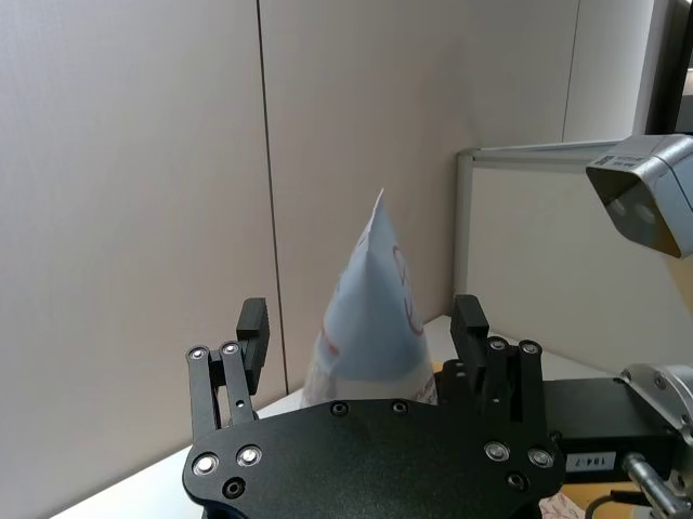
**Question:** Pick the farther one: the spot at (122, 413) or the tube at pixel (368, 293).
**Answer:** the spot at (122, 413)

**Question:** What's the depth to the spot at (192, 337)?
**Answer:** 562 mm

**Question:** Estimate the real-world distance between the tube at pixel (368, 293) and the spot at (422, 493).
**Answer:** 72 mm

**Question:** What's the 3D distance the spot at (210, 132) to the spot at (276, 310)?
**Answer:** 282 mm

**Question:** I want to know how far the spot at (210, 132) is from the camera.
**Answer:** 505 mm

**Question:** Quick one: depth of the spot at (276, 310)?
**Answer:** 660 mm

